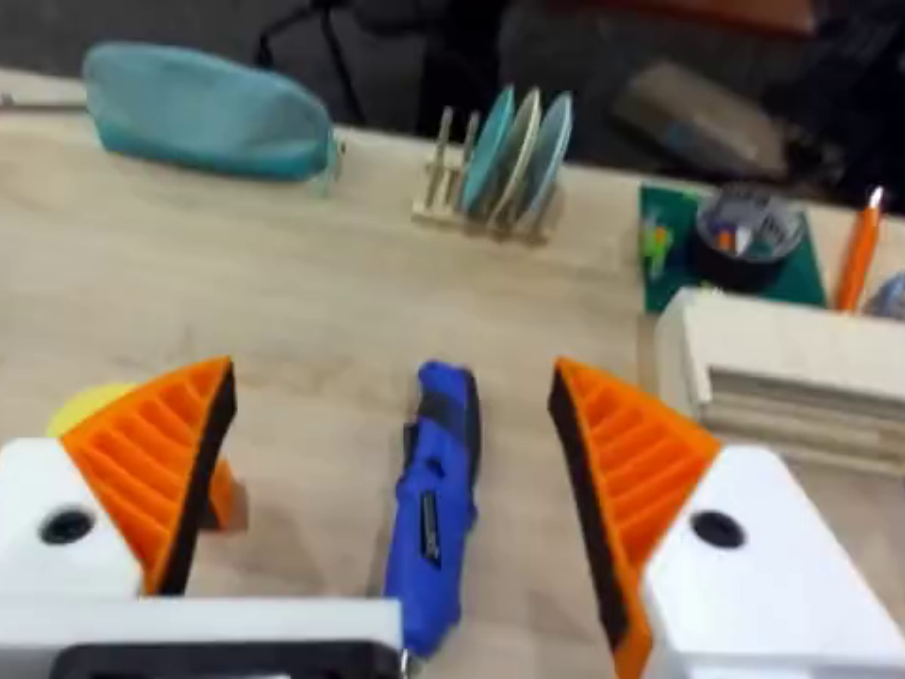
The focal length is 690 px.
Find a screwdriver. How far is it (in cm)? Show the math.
Pixel: (434, 489)
Edges: (397, 511), (472, 520)
Apparent size = sqrt((472 - 397)**2 + (520 - 511)**2) = 76 px
Actual size ~ 5.0 cm
Depth = focal length * actual size / apparent size = 690 * 5.0 / 76 = 45.4 cm
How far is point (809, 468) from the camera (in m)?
0.518
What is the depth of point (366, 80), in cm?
217.1
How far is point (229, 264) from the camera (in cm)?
60.2
